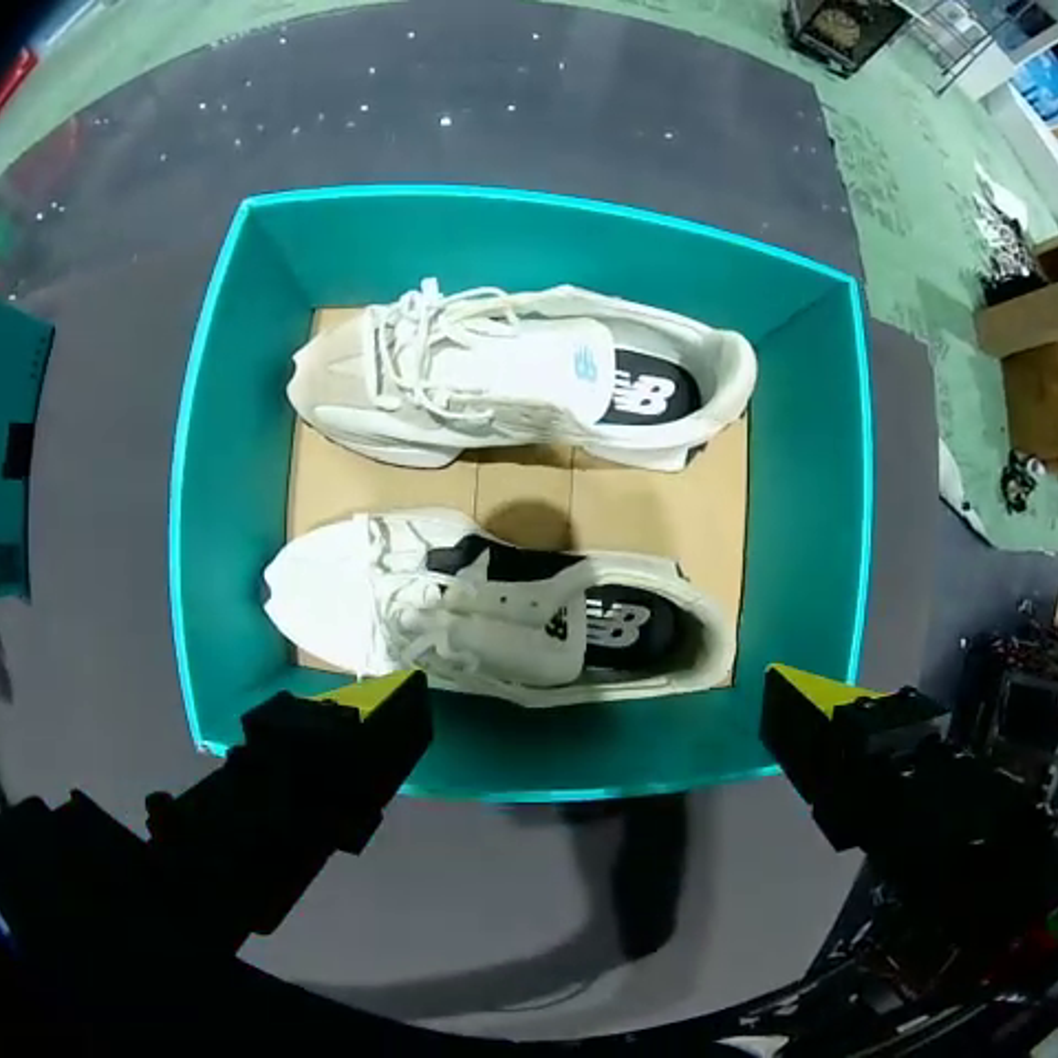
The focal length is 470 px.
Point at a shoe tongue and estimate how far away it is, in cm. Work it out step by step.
Location: (554, 362)
Edges: (468, 343), (614, 378)
Apparent size = sqrt((614 - 468)^2 + (378 - 343)^2) = 150 px
Physical size: about 8.3 cm
Distance from the camera = focal length * physical size / apparent size = 470 * 8.3 / 150 = 26.0 cm
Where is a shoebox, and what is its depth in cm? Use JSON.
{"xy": [779, 486], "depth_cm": 32.3}
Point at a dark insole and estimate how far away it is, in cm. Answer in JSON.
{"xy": [653, 395], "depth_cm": 29.1}
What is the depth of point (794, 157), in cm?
131.4
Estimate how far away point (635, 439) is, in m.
0.250
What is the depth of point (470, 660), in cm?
22.5
